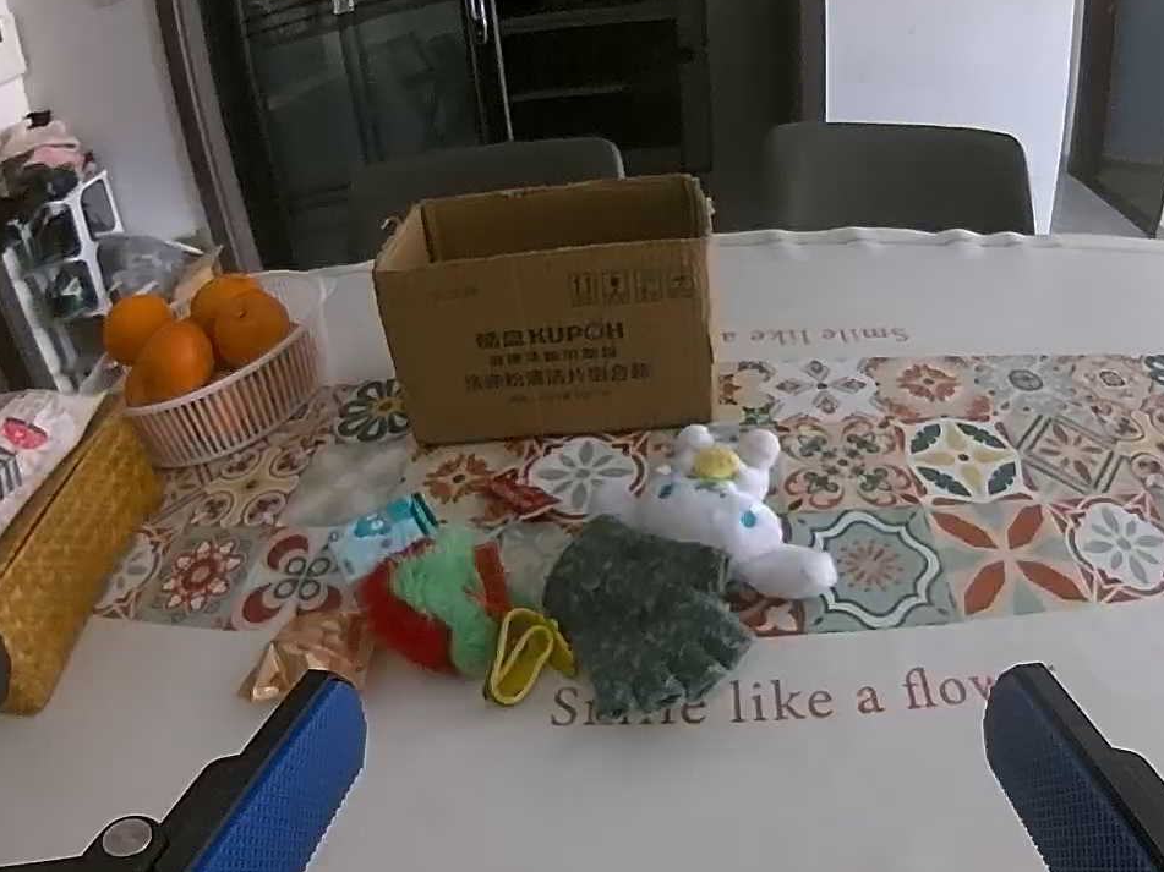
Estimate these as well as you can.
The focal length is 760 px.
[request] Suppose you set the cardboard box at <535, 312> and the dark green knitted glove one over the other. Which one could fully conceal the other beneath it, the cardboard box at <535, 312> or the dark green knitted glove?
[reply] the cardboard box
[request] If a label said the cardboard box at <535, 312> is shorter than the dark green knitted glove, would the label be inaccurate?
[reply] yes
